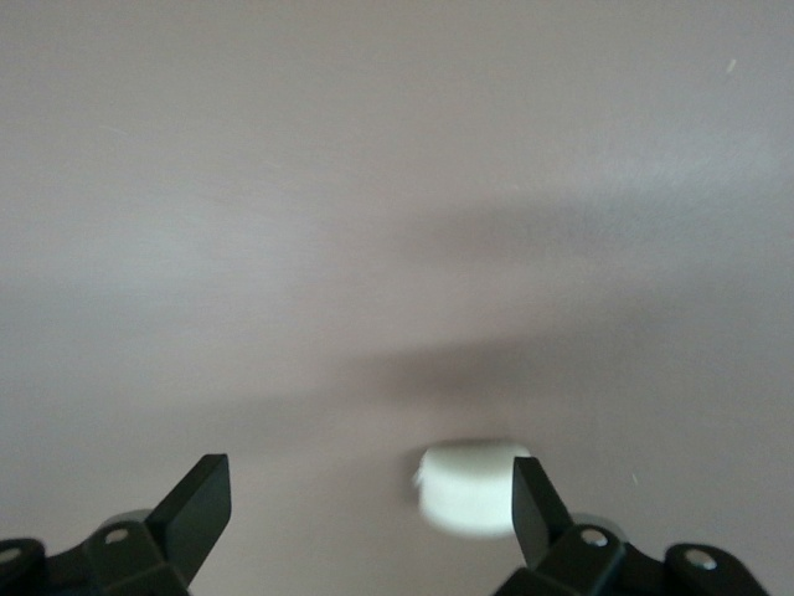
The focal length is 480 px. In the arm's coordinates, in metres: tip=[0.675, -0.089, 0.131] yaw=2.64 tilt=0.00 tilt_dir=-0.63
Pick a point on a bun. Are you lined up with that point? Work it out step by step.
Bun: at (469, 491)
Where the gripper would land: (384, 392)
Error right in the picture ≈ 0.048 m
Error up in the picture ≈ -0.051 m
Picture right, in the arm's axes = (cos(yaw), sin(yaw)) = (cos(2.64), sin(2.64)) = (-0.877, 0.481)
Picture up, in the arm's axes = (-sin(yaw), cos(yaw)) = (-0.481, -0.877)
Move = error right * picture right + error up * picture up = 0.048 * (-0.877, 0.481) + (-0.051) * (-0.481, -0.877) = (-0.018, 0.068) m
Target = tip + move = (0.675, -0.089) + (-0.018, 0.068) = (0.657, -0.021) m
Length of the move = sqrt((-0.018)^2 + 0.068^2) = 0.070 m
Lined up (within 0.02 m)? 0.070 >= 0.02, so no
